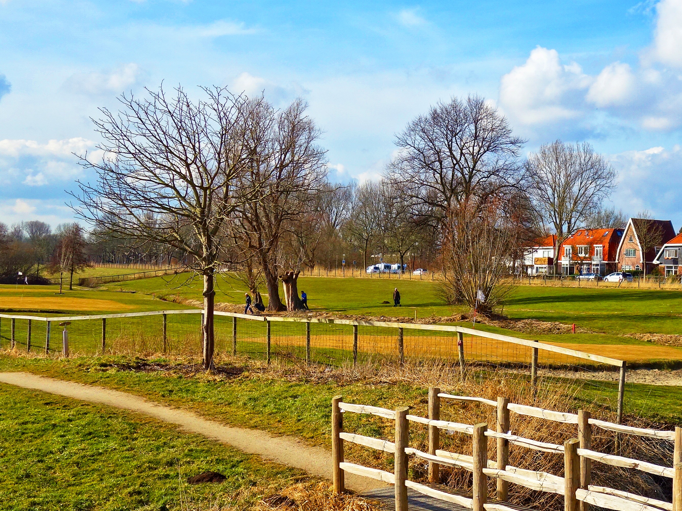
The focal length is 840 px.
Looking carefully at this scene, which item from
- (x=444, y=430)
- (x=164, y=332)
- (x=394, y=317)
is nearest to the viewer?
(x=444, y=430)

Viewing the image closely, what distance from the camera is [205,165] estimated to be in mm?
19321

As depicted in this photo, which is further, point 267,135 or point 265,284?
point 265,284

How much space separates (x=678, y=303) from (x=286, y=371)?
1638 inches

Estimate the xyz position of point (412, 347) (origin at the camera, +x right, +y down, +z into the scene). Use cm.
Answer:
(207, 265, 2409)

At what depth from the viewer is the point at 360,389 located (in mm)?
15640

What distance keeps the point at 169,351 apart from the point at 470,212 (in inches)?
843

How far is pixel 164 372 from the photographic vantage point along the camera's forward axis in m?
20.1

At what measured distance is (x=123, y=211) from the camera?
63.4ft

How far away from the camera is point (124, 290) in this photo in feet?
245

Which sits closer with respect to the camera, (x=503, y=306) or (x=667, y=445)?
(x=667, y=445)

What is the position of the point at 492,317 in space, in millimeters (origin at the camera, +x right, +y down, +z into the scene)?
(7582, 3102, 41163)

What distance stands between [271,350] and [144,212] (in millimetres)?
5424

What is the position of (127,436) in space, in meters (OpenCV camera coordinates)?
(-3.29, 2.84, 13.86)

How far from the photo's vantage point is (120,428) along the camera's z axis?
47.1 feet

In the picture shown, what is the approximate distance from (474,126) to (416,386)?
174 ft

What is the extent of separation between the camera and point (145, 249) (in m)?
20.0

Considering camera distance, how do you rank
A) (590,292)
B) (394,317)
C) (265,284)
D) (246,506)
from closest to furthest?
(246,506)
(394,317)
(265,284)
(590,292)

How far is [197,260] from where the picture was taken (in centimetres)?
1979

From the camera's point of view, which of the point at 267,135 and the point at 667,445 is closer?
the point at 667,445

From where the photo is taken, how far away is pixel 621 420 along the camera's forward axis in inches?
528

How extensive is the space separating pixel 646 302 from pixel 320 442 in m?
46.5

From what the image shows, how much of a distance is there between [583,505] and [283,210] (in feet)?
113
